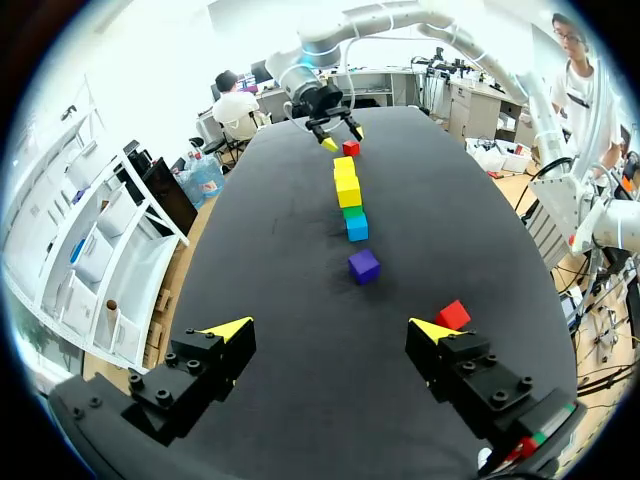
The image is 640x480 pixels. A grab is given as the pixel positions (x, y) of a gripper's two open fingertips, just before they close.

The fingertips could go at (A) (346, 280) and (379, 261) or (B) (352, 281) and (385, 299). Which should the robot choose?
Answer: A

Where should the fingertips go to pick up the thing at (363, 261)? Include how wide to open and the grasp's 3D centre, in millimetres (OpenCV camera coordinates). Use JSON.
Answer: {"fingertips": [[347, 255], [371, 291]], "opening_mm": 67, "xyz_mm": [40, 39, 286]}

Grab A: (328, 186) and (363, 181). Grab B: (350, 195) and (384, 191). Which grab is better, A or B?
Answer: A

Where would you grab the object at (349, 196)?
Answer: [[330, 189], [363, 184]]

